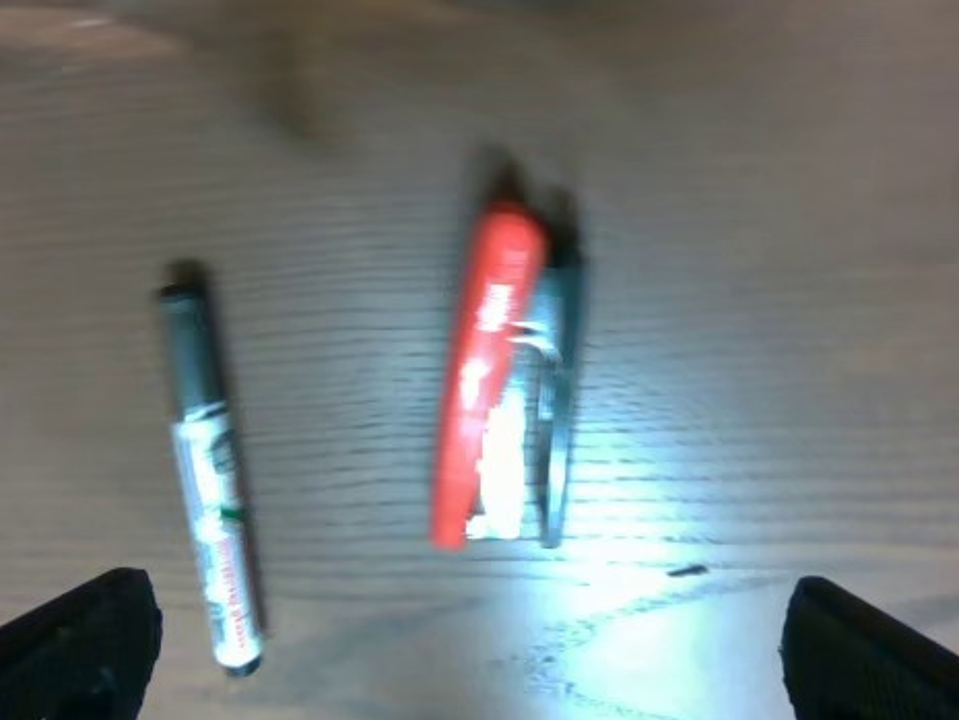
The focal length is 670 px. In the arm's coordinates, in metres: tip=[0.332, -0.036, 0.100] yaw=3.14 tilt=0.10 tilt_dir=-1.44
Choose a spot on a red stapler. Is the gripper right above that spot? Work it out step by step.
Red stapler: pixel (510, 390)
Going straight down, the gripper lands at: (465, 380)
Error right in the picture: about 0.013 m
Error up in the picture: about -0.005 m
Picture right, in the arm's axes = (cos(yaw), sin(yaw)) = (cos(3.14), sin(3.14)) = (-1.000, 0.002)
Picture up, in the arm's axes = (-sin(yaw), cos(yaw)) = (-0.002, -1.000)
Move = error right * picture right + error up * picture up = 0.013 * (-1.000, 0.002) + (-0.005) * (-0.002, -1.000) = (-0.013, 0.005) m
New position = tip + move = (0.332, -0.036) + (-0.013, 0.005) = (0.319, -0.031) m
Distance to move = sqrt((-0.013)^2 + 0.005^2) = 0.014 m
Lined up (within 0.02 m)? 0.014 < 0.02, so yes
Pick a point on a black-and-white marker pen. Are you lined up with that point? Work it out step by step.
Black-and-white marker pen: pixel (203, 430)
Going straight down, the gripper lands at: (465, 380)
Error right in the picture: about -0.076 m
Error up in the picture: about -0.020 m
Picture right, in the arm's axes = (cos(yaw), sin(yaw)) = (cos(3.14), sin(3.14)) = (-1.000, 0.002)
Picture up, in the arm's axes = (-sin(yaw), cos(yaw)) = (-0.002, -1.000)
Move = error right * picture right + error up * picture up = -0.076 * (-1.000, 0.002) + (-0.020) * (-0.002, -1.000) = (0.076, 0.020) m
New position = tip + move = (0.332, -0.036) + (0.076, 0.020) = (0.408, -0.016) m
Distance to move = sqrt(0.076^2 + 0.020^2) = 0.079 m
Lined up (within 0.02 m)? 0.079 >= 0.02, so no
